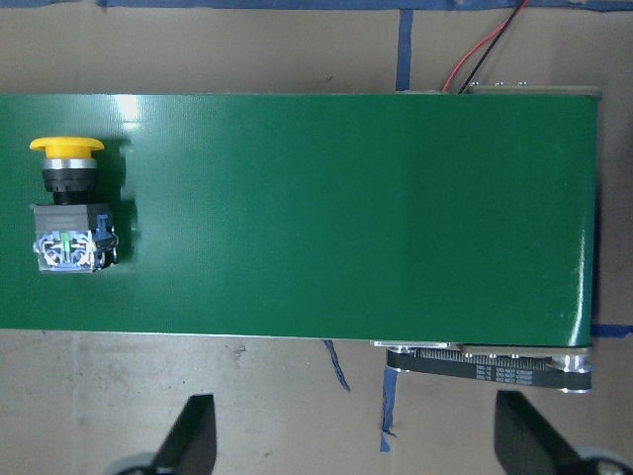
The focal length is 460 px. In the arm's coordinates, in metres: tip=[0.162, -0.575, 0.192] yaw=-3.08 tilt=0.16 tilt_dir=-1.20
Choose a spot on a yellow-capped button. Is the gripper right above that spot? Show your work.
Yellow-capped button: at (57, 147)
Where the gripper would land: (348, 339)
Offset right in the image ≈ -0.167 m
Offset up in the image ≈ 0.118 m
Image right, in the arm's axes = (cos(yaw), sin(yaw)) = (cos(-3.08), sin(-3.08)) = (-0.998, -0.062)
Image up, in the arm's axes = (-sin(yaw), cos(yaw)) = (0.062, -0.998)
Move = offset right × image right + offset up × image up = -0.167 × (-0.998, -0.062) + 0.118 × (0.062, -0.998) = (0.174, -0.107) m
New position = tip + move = (0.162, -0.575) + (0.174, -0.107) = (0.336, -0.682) m
Distance to move = √(0.174² + (-0.107)²) = 0.204 m
Lined up (within 0.02 m)? 0.204 ≥ 0.02, so no
